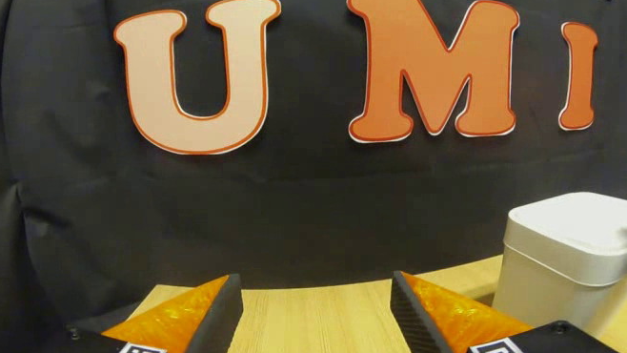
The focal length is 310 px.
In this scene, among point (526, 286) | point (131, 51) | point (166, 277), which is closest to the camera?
point (526, 286)

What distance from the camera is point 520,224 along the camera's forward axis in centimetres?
31.5

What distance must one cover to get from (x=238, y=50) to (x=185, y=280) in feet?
1.794

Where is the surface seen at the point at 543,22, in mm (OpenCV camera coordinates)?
(517, -370, 447)

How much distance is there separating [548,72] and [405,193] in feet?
1.477

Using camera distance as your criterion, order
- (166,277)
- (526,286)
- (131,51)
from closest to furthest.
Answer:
(526,286), (131,51), (166,277)

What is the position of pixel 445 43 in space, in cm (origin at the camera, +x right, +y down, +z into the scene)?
(24.1, -26.7, 46.4)

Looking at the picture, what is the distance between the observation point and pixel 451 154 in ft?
1.771

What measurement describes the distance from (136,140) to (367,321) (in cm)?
56.9

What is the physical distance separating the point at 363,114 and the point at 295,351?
1.508ft

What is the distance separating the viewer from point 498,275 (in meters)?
0.534

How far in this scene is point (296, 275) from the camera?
598mm

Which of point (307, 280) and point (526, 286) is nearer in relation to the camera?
point (526, 286)

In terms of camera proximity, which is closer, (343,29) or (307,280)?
(343,29)

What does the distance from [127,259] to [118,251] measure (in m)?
0.028

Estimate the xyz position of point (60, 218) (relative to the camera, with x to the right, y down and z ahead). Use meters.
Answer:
(-0.546, 0.123, 0.487)

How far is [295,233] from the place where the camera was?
57.3 centimetres

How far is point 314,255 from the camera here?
587 millimetres

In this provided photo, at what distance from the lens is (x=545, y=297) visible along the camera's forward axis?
257mm

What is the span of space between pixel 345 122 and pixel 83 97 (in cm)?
52.1

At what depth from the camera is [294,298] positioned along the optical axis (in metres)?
0.568

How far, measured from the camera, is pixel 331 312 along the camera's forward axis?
0.514 meters
